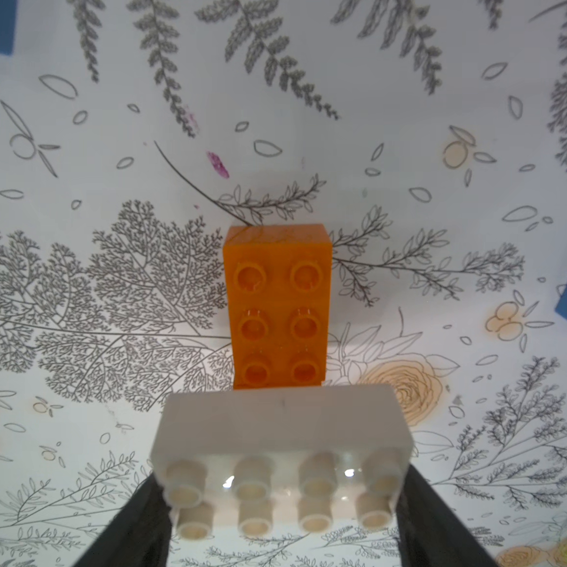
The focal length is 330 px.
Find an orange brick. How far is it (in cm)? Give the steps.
Position in the image: (279, 259)
Opposite edges: (228, 307), (328, 305)
Apparent size = √((328 - 228)² + (307 - 305)²) = 100 px
Actual size ≈ 3.0 cm
Distance from the camera = focal length · actual size / apparent size = 330 · 3.0 / 100 = 9.9 cm
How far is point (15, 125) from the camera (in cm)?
9.5
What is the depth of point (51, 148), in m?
0.098
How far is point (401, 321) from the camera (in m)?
0.127
